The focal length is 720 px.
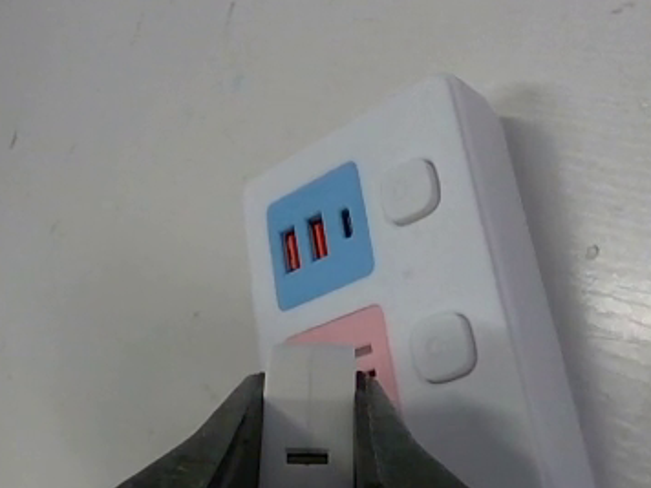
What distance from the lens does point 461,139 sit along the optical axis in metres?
0.176

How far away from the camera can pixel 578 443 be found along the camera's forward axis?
0.537 ft

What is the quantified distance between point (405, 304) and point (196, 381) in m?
0.113

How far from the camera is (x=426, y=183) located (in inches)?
6.94

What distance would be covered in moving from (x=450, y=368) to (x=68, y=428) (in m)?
0.203

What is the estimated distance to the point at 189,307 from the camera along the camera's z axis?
0.270 metres

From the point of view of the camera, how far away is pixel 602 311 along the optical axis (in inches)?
6.83

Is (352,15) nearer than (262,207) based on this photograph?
No

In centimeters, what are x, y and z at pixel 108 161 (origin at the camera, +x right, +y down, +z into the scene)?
(-9.8, -3.7, 33.0)

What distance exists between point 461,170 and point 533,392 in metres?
0.055

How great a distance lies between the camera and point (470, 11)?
223 millimetres

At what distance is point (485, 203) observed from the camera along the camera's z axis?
168 mm

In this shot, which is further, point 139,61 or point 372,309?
point 139,61

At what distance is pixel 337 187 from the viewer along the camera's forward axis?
194mm

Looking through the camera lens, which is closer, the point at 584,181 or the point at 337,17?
the point at 584,181

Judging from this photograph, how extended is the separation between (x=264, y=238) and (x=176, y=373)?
8.5 centimetres

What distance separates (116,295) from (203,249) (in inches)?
2.12

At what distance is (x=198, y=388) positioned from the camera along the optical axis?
0.256 meters

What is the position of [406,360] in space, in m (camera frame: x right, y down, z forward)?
(0.019, 0.028, 0.168)

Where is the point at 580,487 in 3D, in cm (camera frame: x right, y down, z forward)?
(5.7, 5.4, 15.5)

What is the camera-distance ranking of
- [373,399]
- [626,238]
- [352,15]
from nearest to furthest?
[373,399]
[626,238]
[352,15]

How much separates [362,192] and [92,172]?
189mm

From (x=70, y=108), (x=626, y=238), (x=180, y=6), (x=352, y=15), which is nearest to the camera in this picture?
(x=626, y=238)
